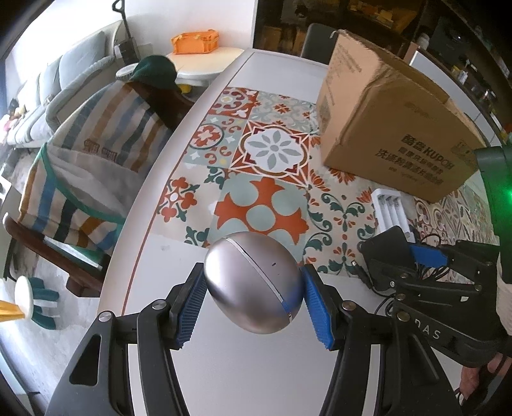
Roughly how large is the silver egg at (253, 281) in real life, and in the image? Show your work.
Real size ~ 5.0 cm
Endpoints: (217, 305), (293, 257)
Size in the image = sqrt((293 - 217)**2 + (305 - 257)**2) = 90 px
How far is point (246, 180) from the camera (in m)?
0.21
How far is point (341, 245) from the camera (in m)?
0.19
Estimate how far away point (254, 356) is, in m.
0.14
